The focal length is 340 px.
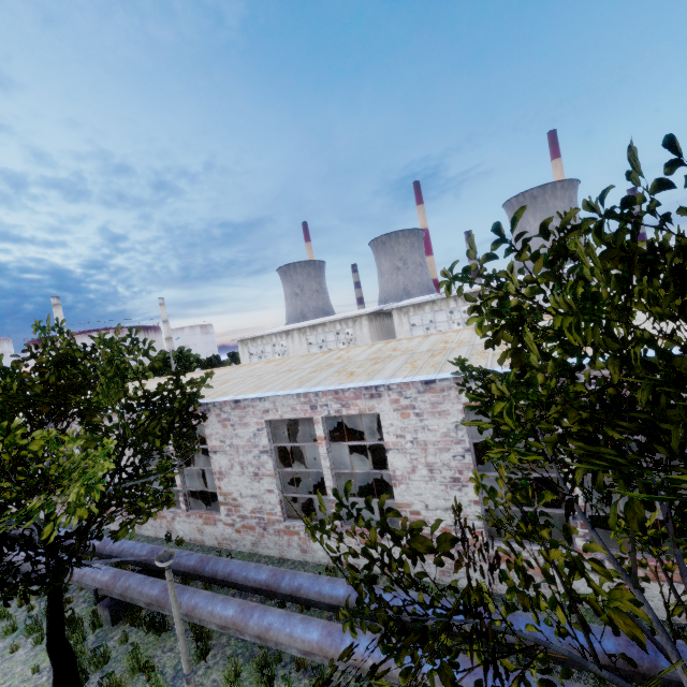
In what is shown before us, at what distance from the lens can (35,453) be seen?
4.85m

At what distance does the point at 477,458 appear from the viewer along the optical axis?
14.7 metres

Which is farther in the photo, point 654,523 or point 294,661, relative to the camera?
point 654,523

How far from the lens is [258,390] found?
35.7ft

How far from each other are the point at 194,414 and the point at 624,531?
9644 mm

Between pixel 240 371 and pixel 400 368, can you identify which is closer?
pixel 400 368

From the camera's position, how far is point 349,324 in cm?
3331

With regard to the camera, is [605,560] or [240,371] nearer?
[605,560]

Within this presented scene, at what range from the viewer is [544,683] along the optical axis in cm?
301

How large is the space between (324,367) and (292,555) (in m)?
5.83

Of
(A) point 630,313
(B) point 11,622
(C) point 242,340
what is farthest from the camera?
(C) point 242,340

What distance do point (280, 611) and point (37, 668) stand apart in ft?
20.8

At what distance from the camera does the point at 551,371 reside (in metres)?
2.30

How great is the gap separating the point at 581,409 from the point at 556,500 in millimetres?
10869

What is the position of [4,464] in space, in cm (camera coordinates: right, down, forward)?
(-512, 183, 519)

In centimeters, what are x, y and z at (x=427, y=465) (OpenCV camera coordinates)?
(200, 290, 816)

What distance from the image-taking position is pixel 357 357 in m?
12.3

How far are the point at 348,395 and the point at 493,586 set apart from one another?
17.7 feet

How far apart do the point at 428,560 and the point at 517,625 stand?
307cm

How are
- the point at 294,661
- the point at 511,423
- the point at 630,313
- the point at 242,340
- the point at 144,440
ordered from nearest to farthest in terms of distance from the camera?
the point at 630,313 → the point at 511,423 → the point at 294,661 → the point at 144,440 → the point at 242,340

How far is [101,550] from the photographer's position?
10.7 metres

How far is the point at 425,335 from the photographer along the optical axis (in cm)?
1366

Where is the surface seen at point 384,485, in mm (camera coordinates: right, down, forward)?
(1660, 5713, 13797)
